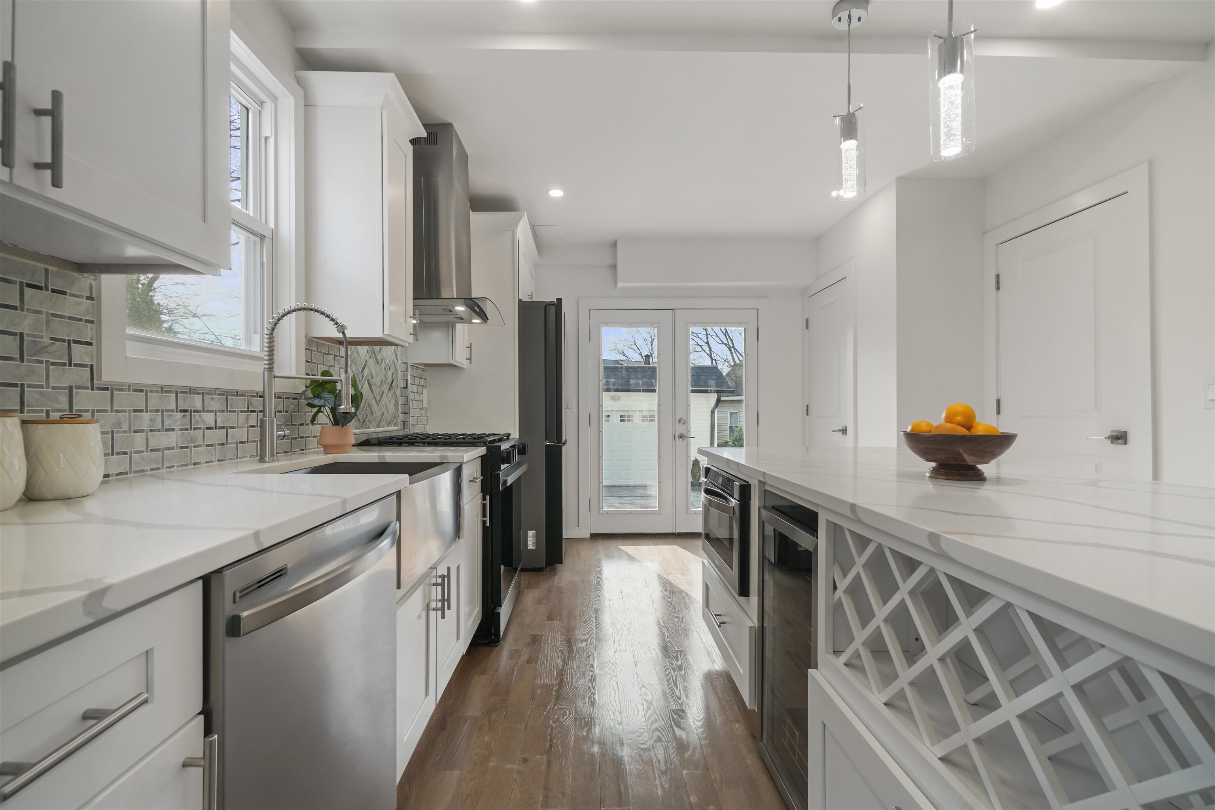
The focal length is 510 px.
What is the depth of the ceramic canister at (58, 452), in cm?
106.3
